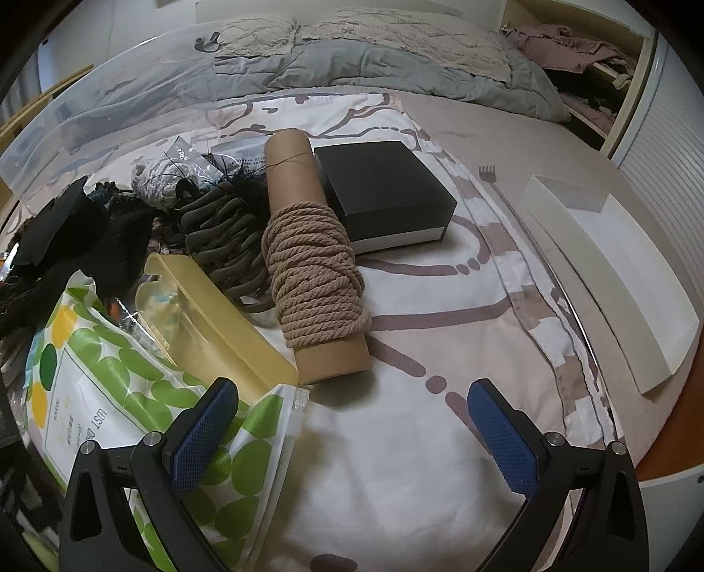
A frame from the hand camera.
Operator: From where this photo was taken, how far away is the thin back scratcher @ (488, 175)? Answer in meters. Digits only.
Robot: 0.332
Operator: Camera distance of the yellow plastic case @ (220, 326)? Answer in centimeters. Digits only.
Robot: 12.4
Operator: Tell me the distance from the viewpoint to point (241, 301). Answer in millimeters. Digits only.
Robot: 168
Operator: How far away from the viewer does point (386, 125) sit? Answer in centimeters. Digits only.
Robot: 34.2
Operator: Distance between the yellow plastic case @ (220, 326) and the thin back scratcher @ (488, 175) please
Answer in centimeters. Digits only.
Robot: 38.9
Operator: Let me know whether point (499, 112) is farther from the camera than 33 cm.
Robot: yes
